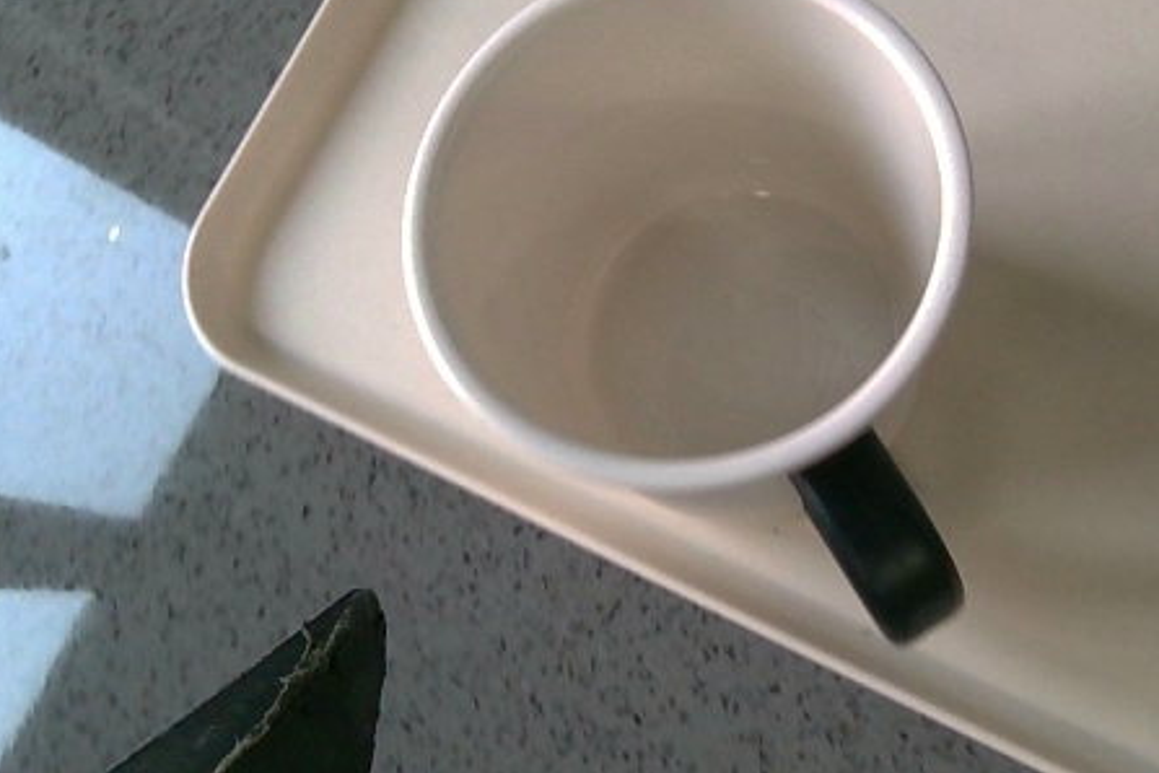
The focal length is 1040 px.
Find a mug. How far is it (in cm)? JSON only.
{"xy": [685, 237], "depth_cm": 25.9}
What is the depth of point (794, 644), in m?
0.224
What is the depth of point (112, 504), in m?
0.267
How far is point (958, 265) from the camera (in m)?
0.160
